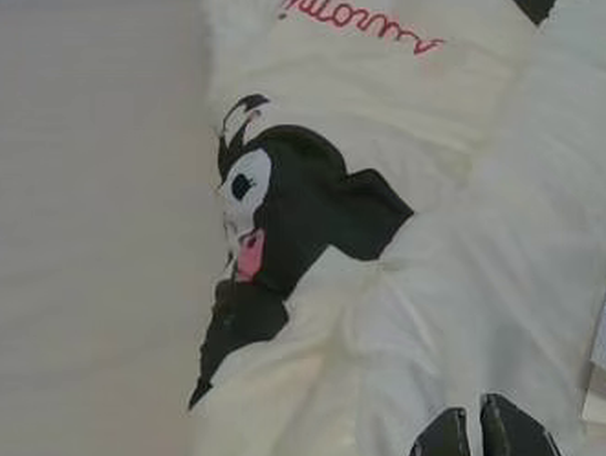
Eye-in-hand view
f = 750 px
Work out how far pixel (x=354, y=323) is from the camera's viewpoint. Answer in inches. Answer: 11.7in
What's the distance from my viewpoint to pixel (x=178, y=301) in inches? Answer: 19.4in
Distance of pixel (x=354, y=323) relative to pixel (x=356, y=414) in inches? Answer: 2.5in
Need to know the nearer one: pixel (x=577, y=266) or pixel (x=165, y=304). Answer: pixel (x=577, y=266)
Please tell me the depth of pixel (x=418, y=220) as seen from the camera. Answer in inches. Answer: 14.6in
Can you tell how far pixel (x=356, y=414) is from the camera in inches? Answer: 9.4in
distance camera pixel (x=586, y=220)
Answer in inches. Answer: 16.5in
